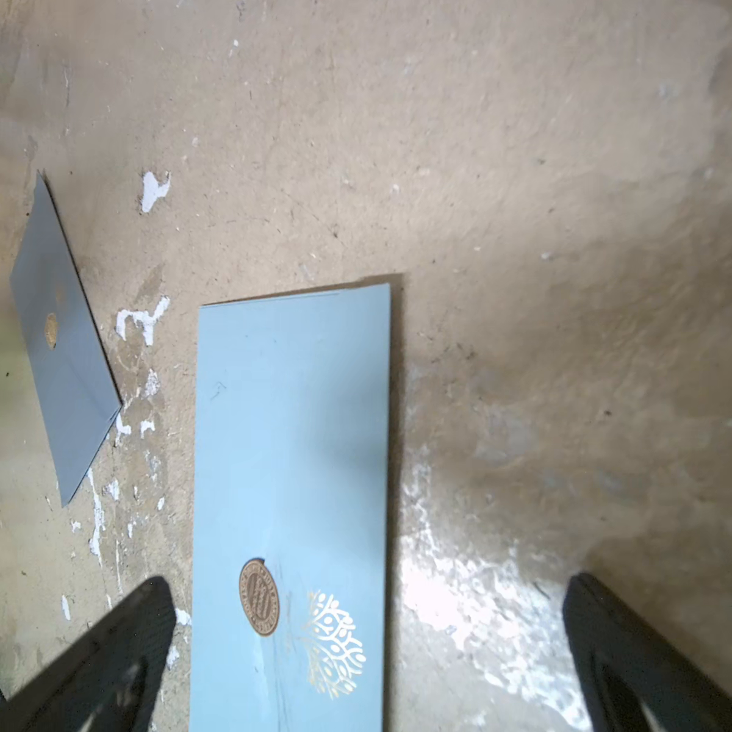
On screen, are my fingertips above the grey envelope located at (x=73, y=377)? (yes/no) no
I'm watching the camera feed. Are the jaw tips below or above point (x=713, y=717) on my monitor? above
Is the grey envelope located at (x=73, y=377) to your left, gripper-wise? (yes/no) yes
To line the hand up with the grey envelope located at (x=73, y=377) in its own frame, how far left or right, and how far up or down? left by 0.206m, down by 0.047m
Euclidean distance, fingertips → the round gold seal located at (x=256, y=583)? about 0.092m
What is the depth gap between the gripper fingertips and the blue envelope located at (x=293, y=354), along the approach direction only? about 0.080m
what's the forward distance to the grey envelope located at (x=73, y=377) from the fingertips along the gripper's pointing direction about 0.188m
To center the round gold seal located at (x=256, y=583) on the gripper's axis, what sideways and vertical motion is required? left by 0.046m, down by 0.062m
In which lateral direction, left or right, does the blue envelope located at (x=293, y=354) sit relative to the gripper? left
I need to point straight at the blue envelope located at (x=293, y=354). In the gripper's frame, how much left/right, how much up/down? left by 0.029m, up by 0.021m
